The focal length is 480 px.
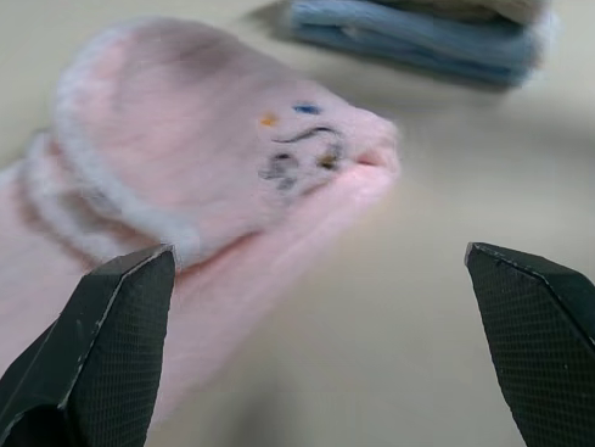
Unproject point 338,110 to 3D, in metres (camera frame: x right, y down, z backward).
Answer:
(0.018, -0.051, -0.215)

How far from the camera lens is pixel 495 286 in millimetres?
93

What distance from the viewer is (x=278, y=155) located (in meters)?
0.20

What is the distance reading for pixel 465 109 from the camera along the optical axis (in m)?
0.28

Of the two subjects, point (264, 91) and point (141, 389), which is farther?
point (264, 91)

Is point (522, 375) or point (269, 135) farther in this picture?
point (269, 135)

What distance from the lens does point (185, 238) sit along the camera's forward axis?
159mm

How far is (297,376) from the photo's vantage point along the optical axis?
0.459 feet

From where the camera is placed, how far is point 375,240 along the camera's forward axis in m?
0.18

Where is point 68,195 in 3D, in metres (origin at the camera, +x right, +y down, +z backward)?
(-0.087, -0.011, -0.179)

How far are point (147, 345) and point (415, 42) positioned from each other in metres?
0.28

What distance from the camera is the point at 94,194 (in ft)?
0.56

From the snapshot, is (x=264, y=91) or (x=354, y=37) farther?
(x=354, y=37)

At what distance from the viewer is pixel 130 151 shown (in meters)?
0.19

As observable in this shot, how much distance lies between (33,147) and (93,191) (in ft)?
0.18

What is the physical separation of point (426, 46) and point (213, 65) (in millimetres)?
146

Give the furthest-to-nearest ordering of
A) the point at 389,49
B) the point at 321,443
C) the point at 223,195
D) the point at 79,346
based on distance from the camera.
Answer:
the point at 389,49
the point at 223,195
the point at 321,443
the point at 79,346

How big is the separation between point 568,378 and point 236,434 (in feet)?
0.28

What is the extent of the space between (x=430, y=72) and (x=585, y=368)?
274 mm

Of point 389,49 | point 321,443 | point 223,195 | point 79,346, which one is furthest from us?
point 389,49

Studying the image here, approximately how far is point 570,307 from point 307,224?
4.78 inches

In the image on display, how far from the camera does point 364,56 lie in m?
0.32

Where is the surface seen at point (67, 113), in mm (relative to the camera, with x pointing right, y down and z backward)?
(-93, -45, -189)
